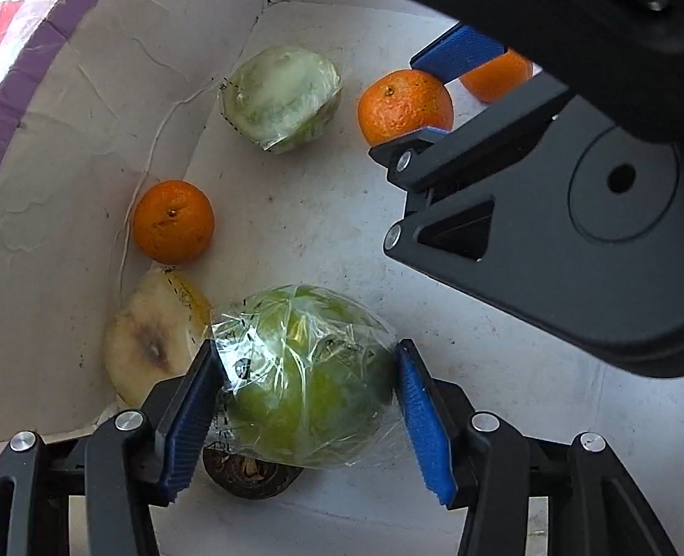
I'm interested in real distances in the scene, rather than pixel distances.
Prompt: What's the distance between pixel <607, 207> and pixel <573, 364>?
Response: ~15.6 cm.

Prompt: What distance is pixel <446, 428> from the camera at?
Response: ~7.7 cm.

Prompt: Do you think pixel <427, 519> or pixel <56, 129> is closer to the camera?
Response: Pixel <56, 129>.

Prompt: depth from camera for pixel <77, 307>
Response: ~12.7 cm.

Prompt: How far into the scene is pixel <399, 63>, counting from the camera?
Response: ~19.3 cm.

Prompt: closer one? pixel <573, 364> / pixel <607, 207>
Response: Pixel <607, 207>.

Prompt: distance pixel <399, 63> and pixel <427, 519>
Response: ~23.8 cm.

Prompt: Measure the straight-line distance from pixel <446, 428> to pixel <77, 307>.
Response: ~14.1 cm.

